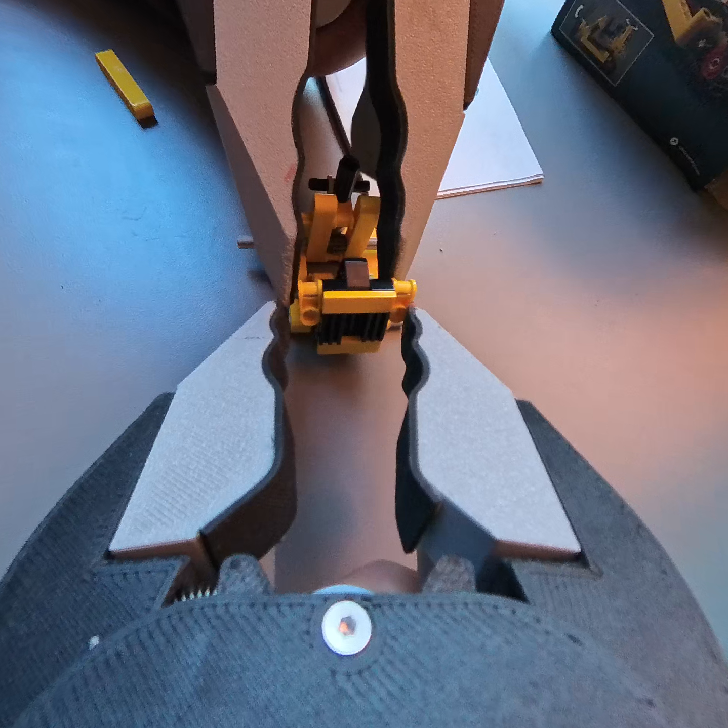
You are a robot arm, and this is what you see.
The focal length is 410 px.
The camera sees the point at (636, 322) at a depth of 208 mm.
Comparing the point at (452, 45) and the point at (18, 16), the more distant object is the point at (18, 16).
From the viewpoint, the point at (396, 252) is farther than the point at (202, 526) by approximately 70 mm.
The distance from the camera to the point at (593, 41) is 246 mm.
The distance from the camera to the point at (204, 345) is 157 mm.
